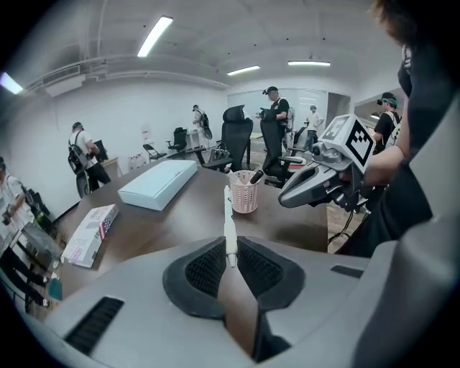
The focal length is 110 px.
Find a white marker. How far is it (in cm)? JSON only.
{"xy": [228, 226], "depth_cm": 12.9}
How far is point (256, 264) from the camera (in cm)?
6.9
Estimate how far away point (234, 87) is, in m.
4.075
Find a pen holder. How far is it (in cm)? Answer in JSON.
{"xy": [243, 195], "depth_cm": 28.2}
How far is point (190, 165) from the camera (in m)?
0.522
